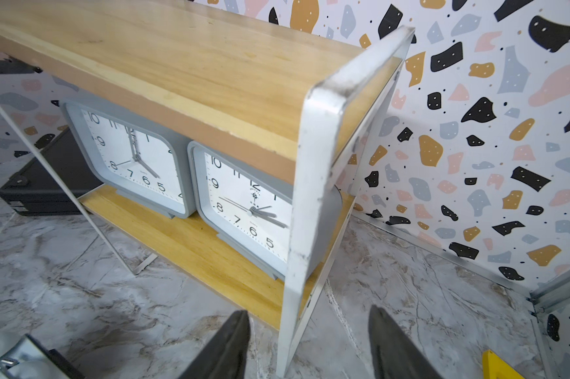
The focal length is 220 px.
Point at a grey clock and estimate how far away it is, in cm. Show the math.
Position in the image: (136, 153)
Endpoints: (69, 126), (191, 183)
Size in the image = sqrt((191 - 69)^2 + (183 - 126)^2) = 135 px
True size: about 15.0 cm
Distance from the camera = focal length * true size / size in the image = 220 * 15.0 / 135 = 24.4 cm
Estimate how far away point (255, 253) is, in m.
0.233
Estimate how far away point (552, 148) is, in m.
0.338
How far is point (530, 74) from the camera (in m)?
0.306
